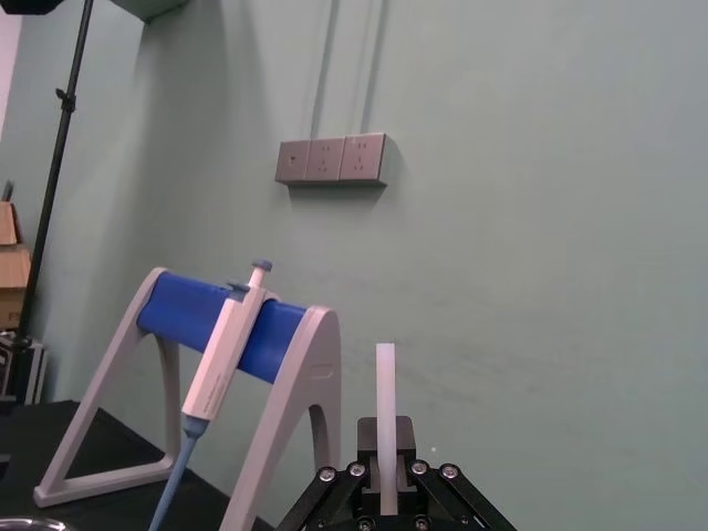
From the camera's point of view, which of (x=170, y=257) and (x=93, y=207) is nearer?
(x=170, y=257)

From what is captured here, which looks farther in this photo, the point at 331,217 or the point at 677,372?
the point at 331,217

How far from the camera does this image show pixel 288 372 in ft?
1.131

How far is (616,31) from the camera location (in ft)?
2.057

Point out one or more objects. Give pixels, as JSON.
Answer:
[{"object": "rod", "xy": [385, 408]}]

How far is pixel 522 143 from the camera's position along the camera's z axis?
68.2 centimetres

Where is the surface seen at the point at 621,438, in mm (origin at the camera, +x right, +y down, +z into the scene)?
(341, 216, 560)

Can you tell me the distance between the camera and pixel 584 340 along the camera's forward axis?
600mm

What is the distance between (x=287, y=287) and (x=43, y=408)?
0.467 metres

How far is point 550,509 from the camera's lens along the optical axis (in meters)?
0.594

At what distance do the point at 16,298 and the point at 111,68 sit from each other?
35.26 inches

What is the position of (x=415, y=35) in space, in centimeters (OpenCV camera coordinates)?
(10.8, -44.8, 81.9)

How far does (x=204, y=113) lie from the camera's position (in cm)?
117.5

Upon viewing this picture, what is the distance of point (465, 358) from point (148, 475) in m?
0.475

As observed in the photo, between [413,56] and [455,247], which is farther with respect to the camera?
[413,56]

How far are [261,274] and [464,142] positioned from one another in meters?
0.485

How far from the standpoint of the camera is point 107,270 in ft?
4.476

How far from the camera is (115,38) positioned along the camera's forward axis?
154.2 cm
